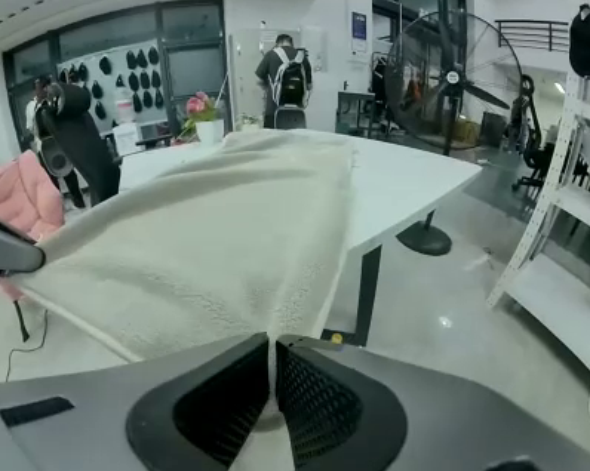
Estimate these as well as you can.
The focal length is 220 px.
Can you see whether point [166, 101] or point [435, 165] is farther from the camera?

point [166, 101]

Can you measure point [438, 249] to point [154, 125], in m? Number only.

3.77

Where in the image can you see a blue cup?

Blue cup not found

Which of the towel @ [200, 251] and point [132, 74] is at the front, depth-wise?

towel @ [200, 251]

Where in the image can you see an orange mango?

Can't see any orange mango

